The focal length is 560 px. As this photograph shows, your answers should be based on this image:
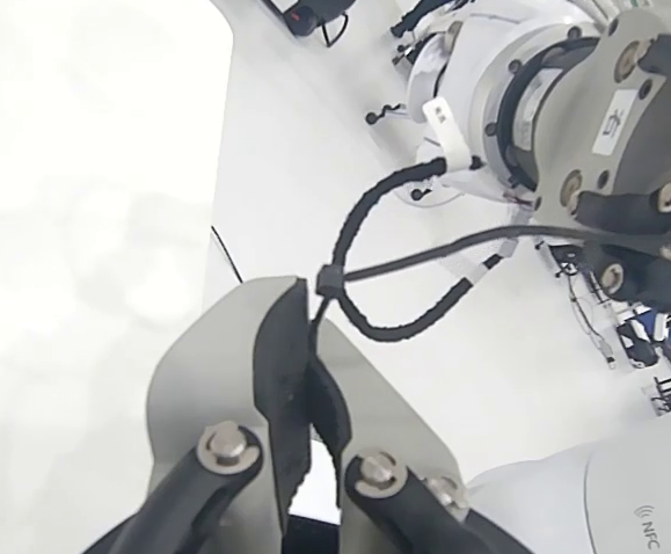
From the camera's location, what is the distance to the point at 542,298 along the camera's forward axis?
4327mm

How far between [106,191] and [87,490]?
0.655 ft

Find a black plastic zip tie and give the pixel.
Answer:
[327,281]

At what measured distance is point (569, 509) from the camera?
1.302 feet

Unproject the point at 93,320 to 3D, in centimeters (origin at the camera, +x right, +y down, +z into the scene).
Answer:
(-13.9, 2.5, 30.9)

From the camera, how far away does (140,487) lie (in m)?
0.28

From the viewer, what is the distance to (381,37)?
400.4 centimetres

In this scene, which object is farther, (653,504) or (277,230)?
(277,230)

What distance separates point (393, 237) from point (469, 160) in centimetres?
259.6

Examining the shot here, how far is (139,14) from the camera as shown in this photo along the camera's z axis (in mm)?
505

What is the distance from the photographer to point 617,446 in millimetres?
416

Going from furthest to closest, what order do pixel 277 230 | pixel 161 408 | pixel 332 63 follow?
pixel 332 63 > pixel 277 230 > pixel 161 408

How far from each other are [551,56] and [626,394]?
5.12 m

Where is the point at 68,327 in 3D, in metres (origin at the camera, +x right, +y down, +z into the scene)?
(-0.145, 0.027, 0.293)

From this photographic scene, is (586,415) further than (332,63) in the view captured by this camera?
Yes

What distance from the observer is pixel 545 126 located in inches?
8.07

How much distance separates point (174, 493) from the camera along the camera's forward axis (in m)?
0.08

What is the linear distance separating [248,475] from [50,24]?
1.402 ft
